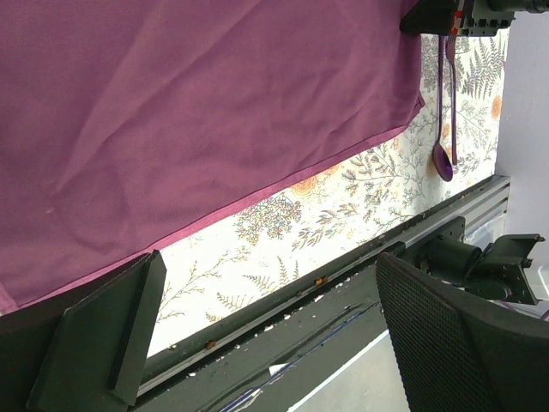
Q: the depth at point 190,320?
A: Approx. 31.4 cm.
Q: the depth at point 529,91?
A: Approx. 67.3 cm.
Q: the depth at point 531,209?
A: Approx. 73.4 cm.
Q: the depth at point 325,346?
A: Approx. 44.2 cm.
